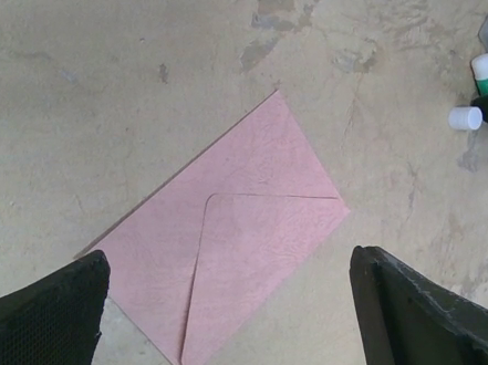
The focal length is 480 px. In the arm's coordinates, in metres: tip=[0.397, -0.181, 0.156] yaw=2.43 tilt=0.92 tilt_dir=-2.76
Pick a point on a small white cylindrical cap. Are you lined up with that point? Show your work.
Small white cylindrical cap: at (465, 117)
Going straight down, the gripper lands at: (117, 206)
Offset right in the image ≈ 0.290 m
Offset up in the image ≈ 0.061 m
Image right, in the arm's axes = (cos(yaw), sin(yaw)) = (cos(2.43), sin(2.43)) = (-0.757, 0.653)
Image up, in the arm's axes = (-sin(yaw), cos(yaw)) = (-0.653, -0.757)
Move = offset right × image right + offset up × image up = 0.290 × (-0.757, 0.653) + 0.061 × (-0.653, -0.757) = (-0.259, 0.143) m
Goal = tip + move = (0.397, -0.181) + (-0.259, 0.143) = (0.138, -0.038) m
Distance to move = √((-0.259)² + 0.143²) = 0.296 m
Lined up (within 0.02 m)? 0.296 ≥ 0.02, so no
